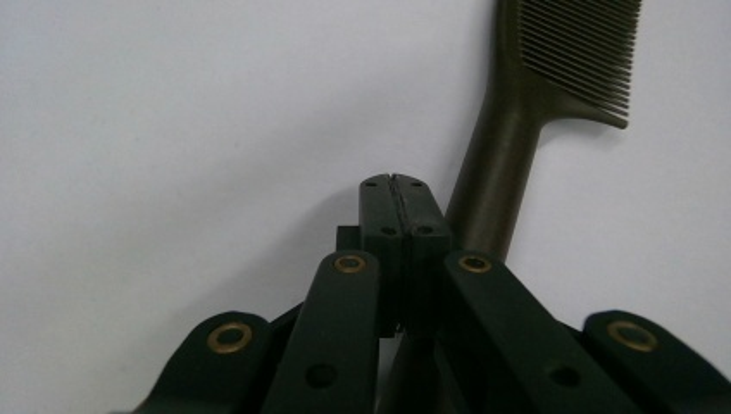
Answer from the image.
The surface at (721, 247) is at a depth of 11 centimeters.
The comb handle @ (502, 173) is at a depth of 11 centimeters.
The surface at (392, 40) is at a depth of 13 centimeters.
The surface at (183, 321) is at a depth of 10 centimeters.
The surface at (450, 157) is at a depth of 12 centimeters.
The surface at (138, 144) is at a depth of 11 centimeters.
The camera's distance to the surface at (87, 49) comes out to 12 centimeters.
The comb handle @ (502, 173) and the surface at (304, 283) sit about 6 centimeters from each other.
